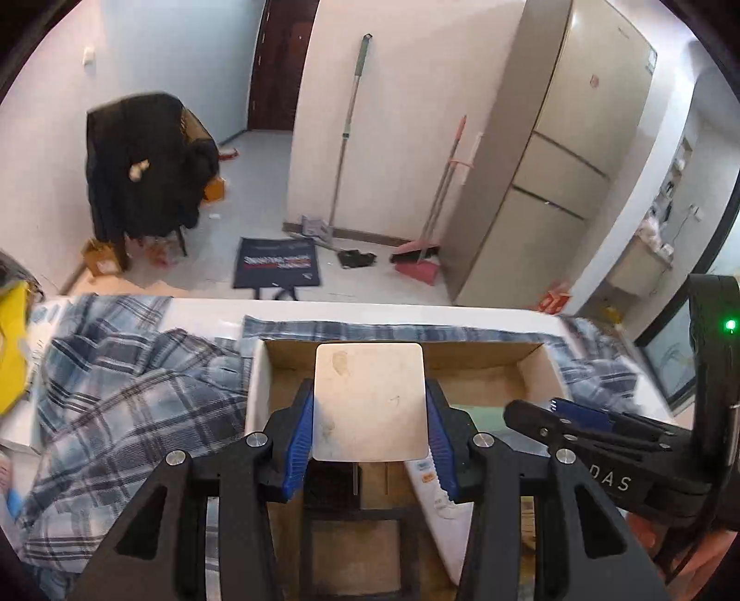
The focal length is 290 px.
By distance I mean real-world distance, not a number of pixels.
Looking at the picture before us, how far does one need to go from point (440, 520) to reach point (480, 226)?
1.268m

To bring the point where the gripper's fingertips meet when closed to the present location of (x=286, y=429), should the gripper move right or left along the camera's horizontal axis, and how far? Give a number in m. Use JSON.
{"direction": "left", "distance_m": 0.026}

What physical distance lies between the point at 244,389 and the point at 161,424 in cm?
6.7

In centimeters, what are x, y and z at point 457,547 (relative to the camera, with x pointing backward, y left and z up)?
(-12.7, -5.5, -14.8)

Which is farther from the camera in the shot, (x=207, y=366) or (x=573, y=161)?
(x=573, y=161)

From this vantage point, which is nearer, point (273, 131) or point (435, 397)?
point (435, 397)

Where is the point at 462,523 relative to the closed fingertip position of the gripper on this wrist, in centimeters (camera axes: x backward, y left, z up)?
(-0.6, -5.9, -9.9)

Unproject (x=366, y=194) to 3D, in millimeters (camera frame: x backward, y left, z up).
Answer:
(-1441, 18, 632)

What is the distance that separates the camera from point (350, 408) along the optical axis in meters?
0.111

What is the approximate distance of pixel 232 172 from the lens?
2109mm

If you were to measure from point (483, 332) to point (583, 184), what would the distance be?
1.134 metres

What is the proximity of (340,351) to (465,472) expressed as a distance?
73mm

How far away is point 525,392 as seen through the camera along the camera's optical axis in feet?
0.755

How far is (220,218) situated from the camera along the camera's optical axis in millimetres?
1579

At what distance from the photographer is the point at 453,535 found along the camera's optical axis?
13.2cm

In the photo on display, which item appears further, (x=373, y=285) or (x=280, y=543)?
(x=373, y=285)

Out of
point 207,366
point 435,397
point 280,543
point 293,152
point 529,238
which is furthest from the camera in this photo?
point 293,152

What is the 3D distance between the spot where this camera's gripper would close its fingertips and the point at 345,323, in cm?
13.3

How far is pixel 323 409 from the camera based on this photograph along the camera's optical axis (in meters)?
0.110

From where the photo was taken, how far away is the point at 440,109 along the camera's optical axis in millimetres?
1091

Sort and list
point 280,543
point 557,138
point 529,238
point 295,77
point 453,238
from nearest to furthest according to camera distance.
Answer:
1. point 280,543
2. point 557,138
3. point 529,238
4. point 453,238
5. point 295,77

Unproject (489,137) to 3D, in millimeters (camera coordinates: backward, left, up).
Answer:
(-1104, -580, 849)

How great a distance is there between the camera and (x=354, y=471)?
0.132 metres

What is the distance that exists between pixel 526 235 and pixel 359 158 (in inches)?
34.79

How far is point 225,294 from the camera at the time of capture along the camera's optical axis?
1.187m

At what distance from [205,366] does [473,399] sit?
0.690 feet

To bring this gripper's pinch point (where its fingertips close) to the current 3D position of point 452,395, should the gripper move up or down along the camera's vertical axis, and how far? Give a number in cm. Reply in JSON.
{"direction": "down", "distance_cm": 3.2}
